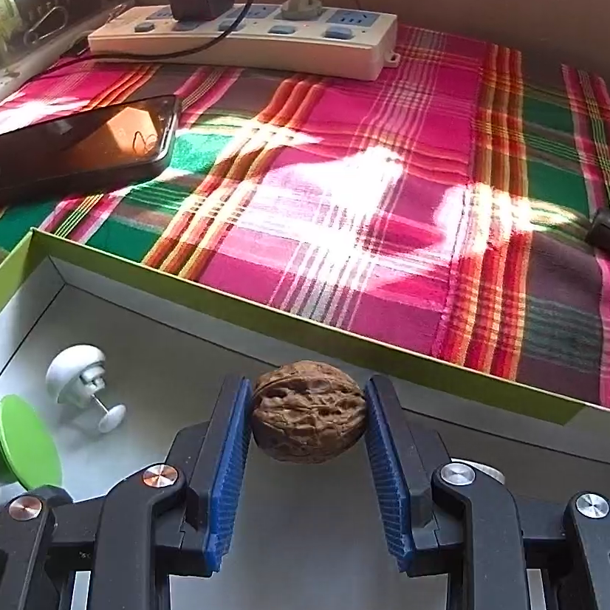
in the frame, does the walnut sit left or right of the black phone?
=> right
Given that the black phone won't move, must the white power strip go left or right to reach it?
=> left
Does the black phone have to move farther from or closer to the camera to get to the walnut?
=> closer
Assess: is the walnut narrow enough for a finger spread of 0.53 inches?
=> No.
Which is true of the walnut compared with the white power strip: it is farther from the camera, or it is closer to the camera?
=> closer
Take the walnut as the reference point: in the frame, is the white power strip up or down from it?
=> up
